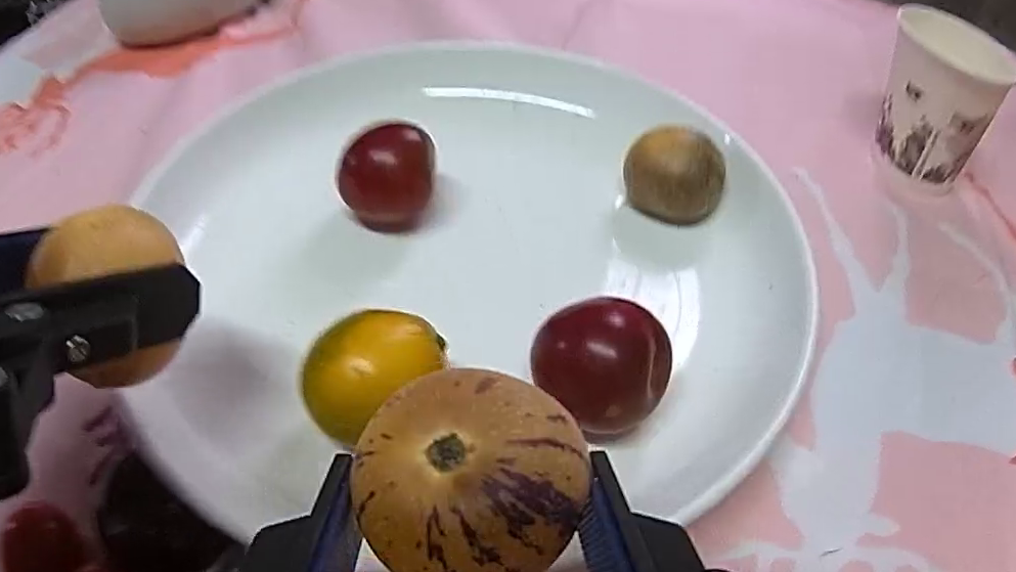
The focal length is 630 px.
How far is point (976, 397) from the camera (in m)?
0.187
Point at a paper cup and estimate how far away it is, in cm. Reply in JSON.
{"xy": [951, 75], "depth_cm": 21.2}
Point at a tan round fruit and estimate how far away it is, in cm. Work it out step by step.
Pixel: (473, 467)
Endpoints: (355, 456), (582, 512)
Size in pixels = √((582 − 355)² + (512 − 456)²) = 234 px
Physical size ≈ 3.9 cm
Distance from the camera = focal length × physical size / size in pixels = 630 × 3.9 / 234 = 10.5 cm
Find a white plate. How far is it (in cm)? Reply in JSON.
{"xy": [530, 227], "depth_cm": 25.0}
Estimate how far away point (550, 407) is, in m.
0.107
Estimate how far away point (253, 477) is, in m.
0.174
